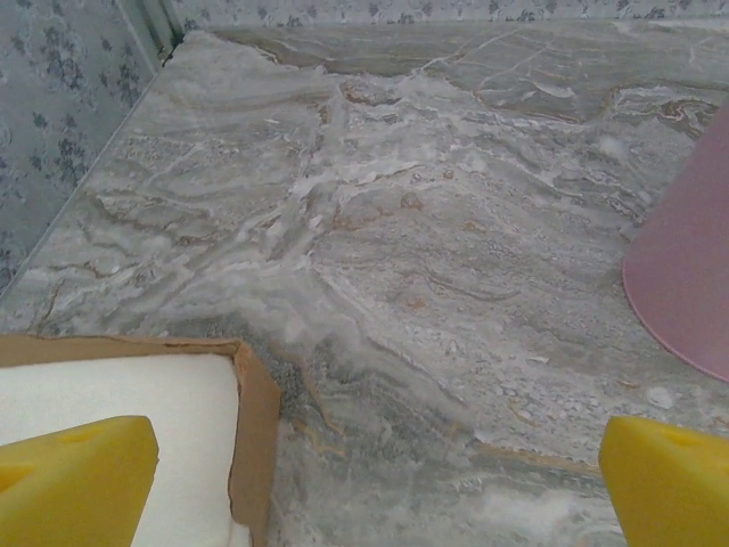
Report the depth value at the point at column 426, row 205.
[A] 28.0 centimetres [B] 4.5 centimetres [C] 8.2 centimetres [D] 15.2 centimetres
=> A
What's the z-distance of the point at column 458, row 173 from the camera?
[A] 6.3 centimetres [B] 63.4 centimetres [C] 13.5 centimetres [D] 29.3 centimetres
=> D
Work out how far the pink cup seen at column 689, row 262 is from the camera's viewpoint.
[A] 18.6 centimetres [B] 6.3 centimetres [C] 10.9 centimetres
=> A
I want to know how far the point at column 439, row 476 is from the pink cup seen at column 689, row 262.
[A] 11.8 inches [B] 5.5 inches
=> B
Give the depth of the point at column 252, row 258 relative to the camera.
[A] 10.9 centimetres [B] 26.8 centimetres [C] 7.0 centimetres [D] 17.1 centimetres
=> B
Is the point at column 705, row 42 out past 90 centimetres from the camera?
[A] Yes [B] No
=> B
